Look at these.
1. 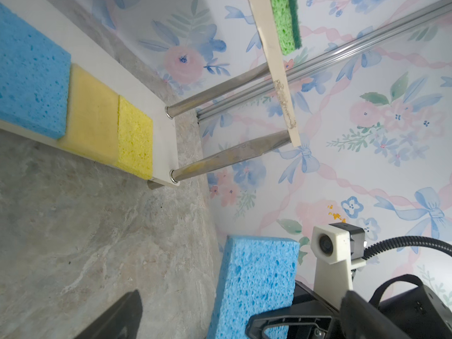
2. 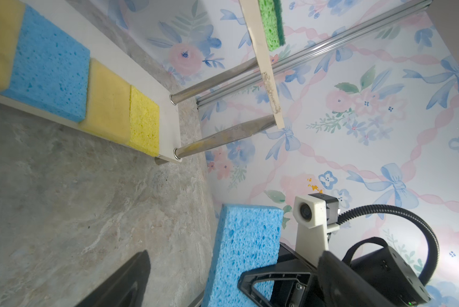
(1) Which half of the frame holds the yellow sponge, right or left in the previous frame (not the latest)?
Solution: left
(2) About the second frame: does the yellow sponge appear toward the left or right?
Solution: left
